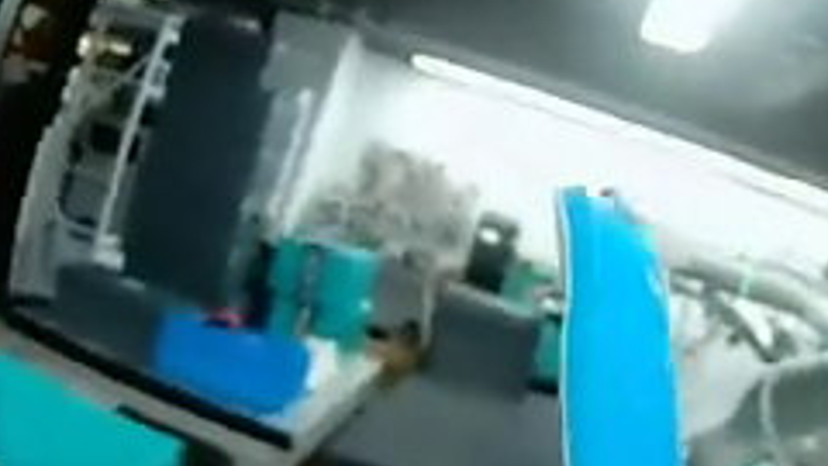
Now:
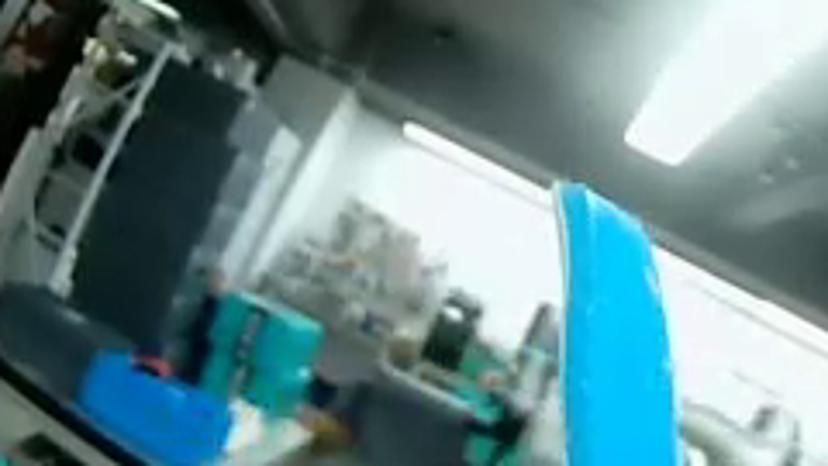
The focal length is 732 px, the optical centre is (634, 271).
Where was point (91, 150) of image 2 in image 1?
[108, 136]
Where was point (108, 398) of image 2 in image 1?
[184, 356]
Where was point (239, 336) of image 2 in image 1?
[300, 278]
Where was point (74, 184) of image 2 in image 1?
[97, 173]
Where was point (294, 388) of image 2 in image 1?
[359, 321]
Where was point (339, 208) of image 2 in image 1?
[361, 152]
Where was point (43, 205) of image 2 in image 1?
[68, 201]
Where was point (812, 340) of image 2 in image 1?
out of view
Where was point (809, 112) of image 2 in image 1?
out of view
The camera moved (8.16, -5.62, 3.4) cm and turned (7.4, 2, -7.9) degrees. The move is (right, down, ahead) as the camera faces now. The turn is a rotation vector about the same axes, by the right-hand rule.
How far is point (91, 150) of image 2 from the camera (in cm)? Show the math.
In image 1: (108, 136)
Lens distortion: too large to triangulate
Depth ≈ 374.1 cm
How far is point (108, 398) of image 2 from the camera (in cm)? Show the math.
In image 1: (184, 356)
Lens distortion: too large to triangulate
Depth ≈ 129.4 cm
